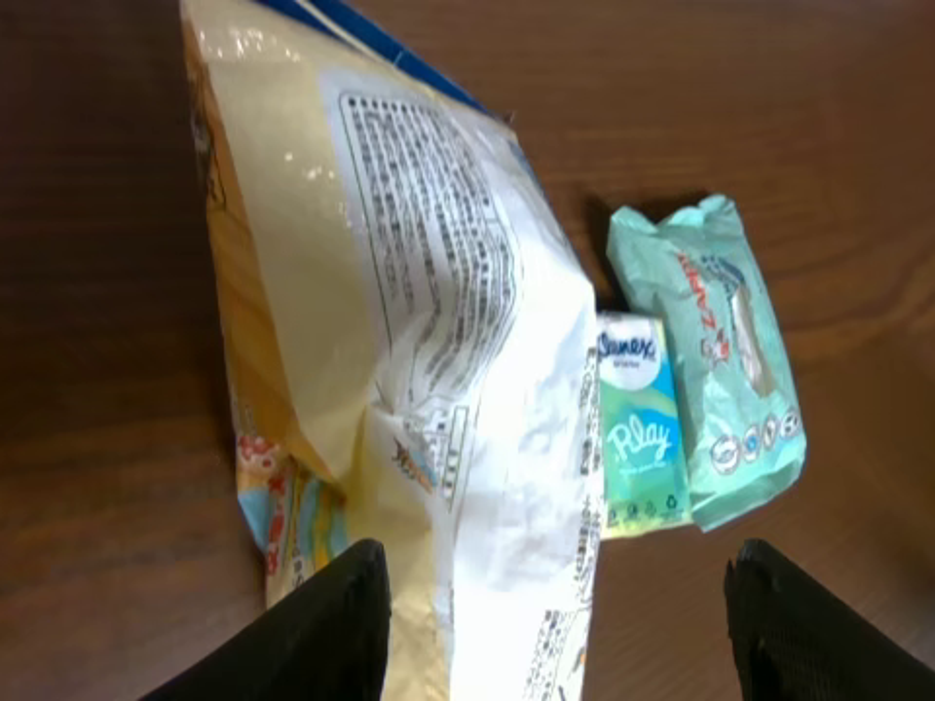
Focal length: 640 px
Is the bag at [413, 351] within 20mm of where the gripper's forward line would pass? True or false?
False
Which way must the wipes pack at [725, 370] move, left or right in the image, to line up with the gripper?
Left
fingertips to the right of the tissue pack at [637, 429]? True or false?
False
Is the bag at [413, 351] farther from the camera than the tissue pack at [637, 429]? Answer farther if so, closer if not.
Closer
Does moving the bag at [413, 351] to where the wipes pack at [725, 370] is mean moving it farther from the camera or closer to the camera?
Farther
